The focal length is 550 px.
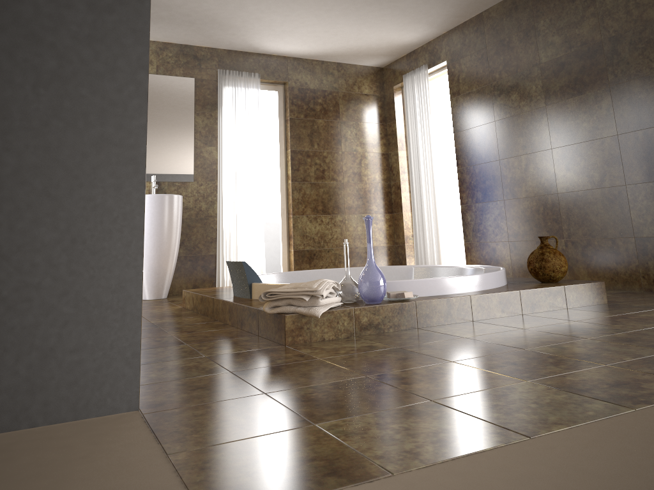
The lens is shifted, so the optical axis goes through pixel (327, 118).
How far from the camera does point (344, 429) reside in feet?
4.07

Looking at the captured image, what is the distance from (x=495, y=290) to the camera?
9.69 feet

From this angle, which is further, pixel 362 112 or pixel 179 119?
pixel 362 112

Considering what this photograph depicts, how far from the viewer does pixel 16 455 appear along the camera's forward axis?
1.17 metres

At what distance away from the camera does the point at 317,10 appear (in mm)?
5068

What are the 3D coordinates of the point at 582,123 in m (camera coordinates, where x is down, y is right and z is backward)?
(0.04, 1.94, -4.19)

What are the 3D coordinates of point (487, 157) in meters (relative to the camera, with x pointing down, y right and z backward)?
(0.37, 1.48, -5.08)

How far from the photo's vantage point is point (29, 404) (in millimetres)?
1364

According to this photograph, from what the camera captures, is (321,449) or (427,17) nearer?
(321,449)

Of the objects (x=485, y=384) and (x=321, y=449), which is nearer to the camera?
(x=321, y=449)

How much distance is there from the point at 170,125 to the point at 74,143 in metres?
4.04

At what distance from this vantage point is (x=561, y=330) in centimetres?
238

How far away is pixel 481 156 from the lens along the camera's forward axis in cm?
515

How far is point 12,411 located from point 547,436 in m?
1.24

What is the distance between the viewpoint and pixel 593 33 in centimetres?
415

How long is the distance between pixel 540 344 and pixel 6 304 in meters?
1.80

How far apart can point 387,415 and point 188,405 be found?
55 centimetres

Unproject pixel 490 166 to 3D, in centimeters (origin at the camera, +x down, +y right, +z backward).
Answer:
(44, 149, -504)

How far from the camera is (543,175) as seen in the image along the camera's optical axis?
4.49 metres

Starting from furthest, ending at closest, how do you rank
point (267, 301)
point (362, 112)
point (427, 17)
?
point (362, 112) → point (427, 17) → point (267, 301)

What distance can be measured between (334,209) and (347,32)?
1953 millimetres

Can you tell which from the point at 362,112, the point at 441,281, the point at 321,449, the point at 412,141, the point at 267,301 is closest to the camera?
the point at 321,449

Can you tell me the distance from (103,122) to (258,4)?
11.3ft
